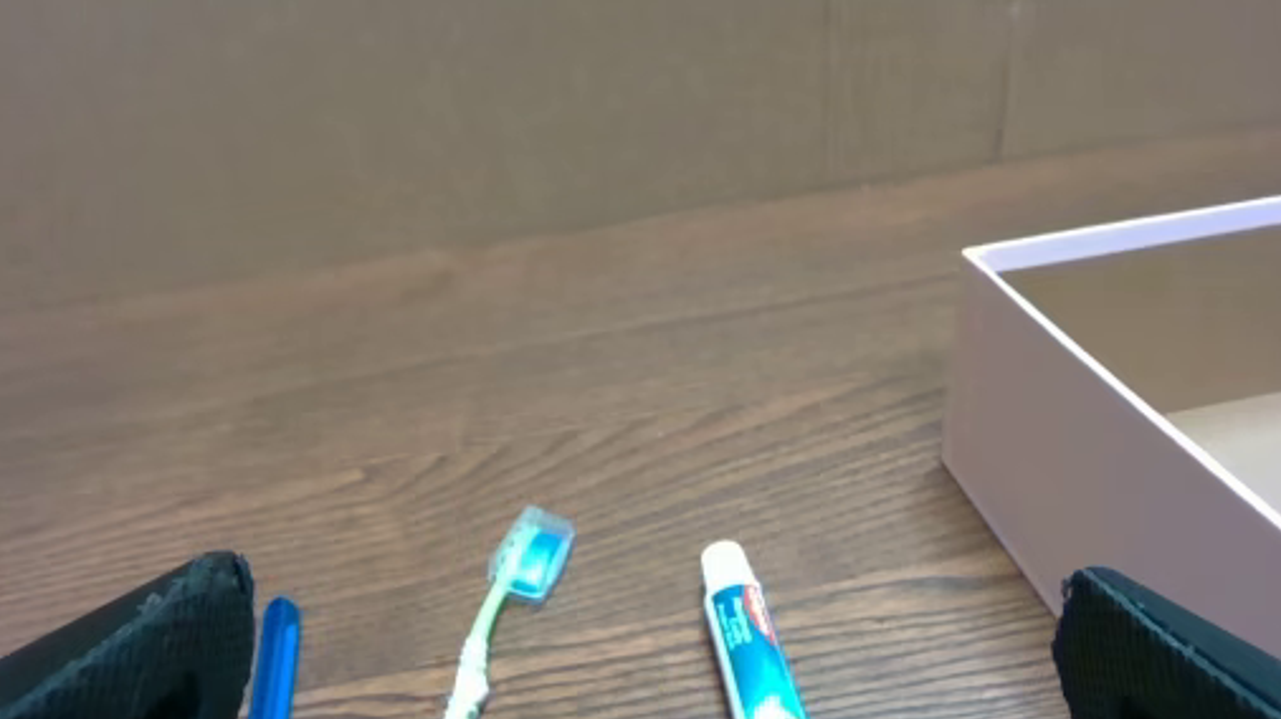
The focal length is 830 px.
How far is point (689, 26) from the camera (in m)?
0.56
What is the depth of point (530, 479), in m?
0.37
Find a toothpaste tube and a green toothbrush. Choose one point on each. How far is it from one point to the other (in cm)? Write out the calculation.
Toothpaste tube: at (753, 656), depth ≈ 25.9 cm
Green toothbrush: at (472, 669), depth ≈ 27.6 cm
Offset across the image ≈ 9.4 cm
Depth offset = 27.6 - 25.9 = 1.7 cm
Total distance = √(offset across the image² + depth offset²) = √(9.4² + 1.7²) = 9.6 cm
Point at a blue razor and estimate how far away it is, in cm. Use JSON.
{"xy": [272, 677], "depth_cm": 28.1}
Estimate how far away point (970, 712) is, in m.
0.26
